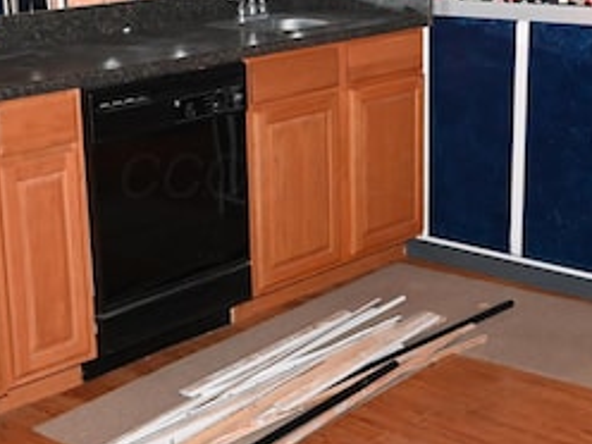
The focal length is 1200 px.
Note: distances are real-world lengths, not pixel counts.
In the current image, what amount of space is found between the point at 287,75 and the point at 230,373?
1059 mm

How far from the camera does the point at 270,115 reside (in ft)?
13.3

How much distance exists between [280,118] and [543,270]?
114 cm

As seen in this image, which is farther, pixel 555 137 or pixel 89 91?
pixel 555 137

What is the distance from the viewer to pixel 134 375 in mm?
3749

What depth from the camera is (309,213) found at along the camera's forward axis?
427 centimetres

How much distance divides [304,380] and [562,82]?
1466 mm

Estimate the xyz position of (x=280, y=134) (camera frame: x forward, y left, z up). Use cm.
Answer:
(410, 5, 30)

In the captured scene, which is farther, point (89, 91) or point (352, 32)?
point (352, 32)

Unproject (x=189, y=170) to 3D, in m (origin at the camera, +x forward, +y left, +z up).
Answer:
(3.82, 0.34, 0.16)

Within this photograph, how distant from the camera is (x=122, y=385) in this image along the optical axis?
3679mm

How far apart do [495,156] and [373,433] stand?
1498 mm

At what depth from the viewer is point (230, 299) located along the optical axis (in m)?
4.06

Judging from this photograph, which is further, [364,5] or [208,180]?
[364,5]

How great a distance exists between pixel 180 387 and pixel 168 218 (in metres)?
0.54

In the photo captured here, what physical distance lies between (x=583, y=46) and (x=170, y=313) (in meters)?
1.67

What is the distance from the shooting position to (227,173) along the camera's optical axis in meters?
3.95

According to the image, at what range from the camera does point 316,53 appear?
416 cm

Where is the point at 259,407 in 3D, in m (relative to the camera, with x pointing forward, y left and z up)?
(3.40, 0.10, -0.52)

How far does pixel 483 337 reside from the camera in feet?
13.0

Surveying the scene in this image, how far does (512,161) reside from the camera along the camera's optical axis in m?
4.42
